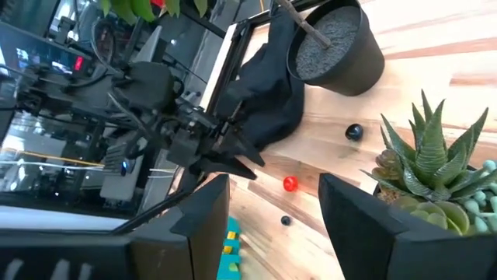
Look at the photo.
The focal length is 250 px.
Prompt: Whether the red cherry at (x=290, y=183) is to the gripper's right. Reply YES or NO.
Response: YES

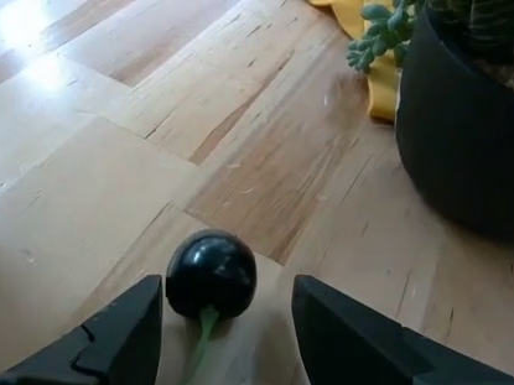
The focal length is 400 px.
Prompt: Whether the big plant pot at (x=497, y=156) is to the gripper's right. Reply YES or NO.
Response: YES

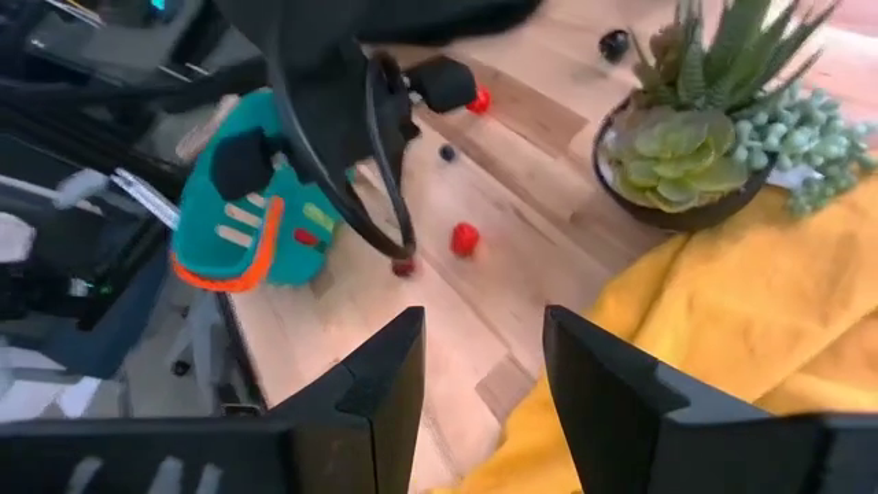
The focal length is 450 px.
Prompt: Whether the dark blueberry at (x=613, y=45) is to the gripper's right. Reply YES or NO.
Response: YES

